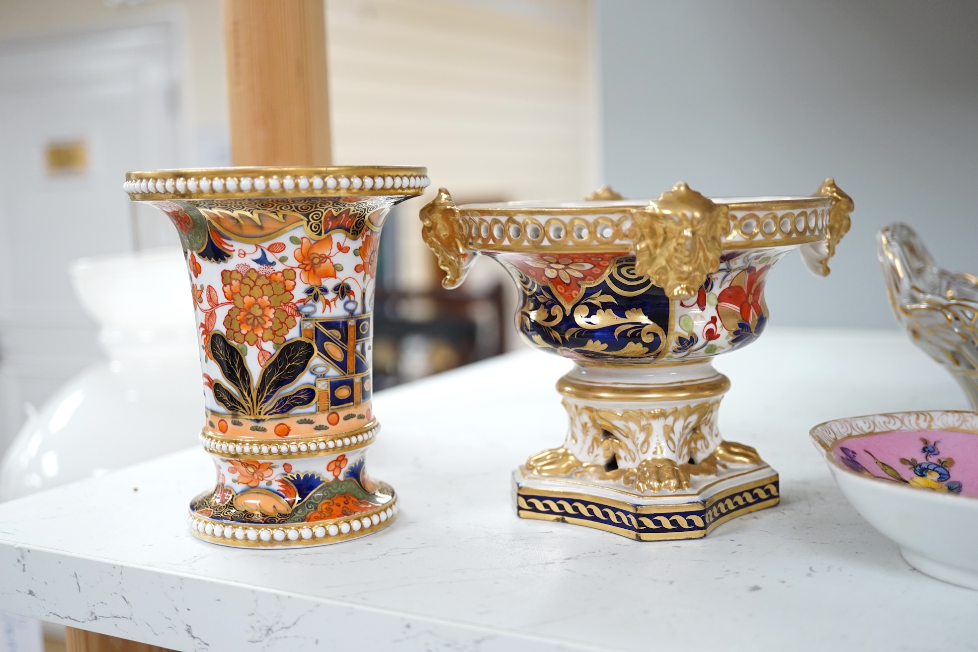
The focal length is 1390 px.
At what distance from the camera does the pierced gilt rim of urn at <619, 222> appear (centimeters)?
approximately 45.0 centimeters
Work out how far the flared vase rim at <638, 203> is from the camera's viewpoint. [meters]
approximately 0.472 meters
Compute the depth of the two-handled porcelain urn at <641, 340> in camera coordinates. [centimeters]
approximately 47.6 centimeters
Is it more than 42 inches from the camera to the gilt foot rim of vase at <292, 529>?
no
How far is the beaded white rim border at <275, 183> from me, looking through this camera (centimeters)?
approximately 45.7 centimeters
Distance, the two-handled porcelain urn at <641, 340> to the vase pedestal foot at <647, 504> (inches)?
approximately 2.2 inches
